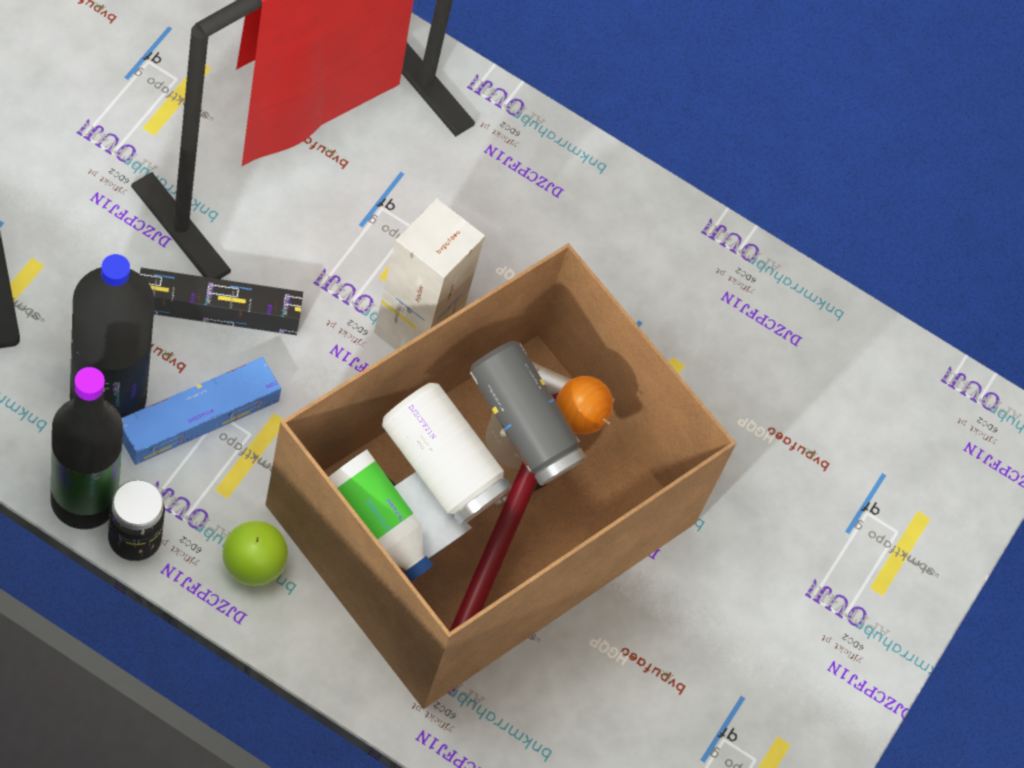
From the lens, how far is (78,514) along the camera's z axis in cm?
322.3

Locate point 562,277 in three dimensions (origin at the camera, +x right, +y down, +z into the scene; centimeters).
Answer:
(5.8, -12.2, 331.4)

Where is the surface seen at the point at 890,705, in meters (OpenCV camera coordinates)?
(0.432, 0.367, 3.311)

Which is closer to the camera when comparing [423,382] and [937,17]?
[423,382]

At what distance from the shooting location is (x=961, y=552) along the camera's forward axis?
11.194ft

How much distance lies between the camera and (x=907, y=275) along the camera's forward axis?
4555 mm

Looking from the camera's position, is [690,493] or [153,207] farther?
[153,207]

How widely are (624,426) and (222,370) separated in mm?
472

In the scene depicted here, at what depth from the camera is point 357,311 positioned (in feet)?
11.27

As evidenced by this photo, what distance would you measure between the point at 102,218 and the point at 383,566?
0.63 metres

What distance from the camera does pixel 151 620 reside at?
411.2 centimetres

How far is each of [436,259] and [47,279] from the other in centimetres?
49.0

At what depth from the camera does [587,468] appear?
3.38m

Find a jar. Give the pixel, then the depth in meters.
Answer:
[136,520], 3.166 meters

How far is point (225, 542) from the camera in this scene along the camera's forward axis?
323.0 centimetres

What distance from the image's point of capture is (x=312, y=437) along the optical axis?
10.533 ft

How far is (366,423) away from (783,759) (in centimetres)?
60.4

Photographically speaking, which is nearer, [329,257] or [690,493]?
[690,493]
